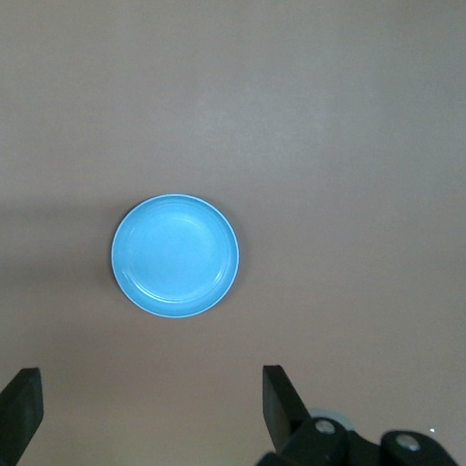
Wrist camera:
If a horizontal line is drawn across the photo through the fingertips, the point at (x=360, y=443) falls below it.
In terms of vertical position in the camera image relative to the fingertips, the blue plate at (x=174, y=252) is further up.
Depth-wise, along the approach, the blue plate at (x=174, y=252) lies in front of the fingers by 0.432 meters.
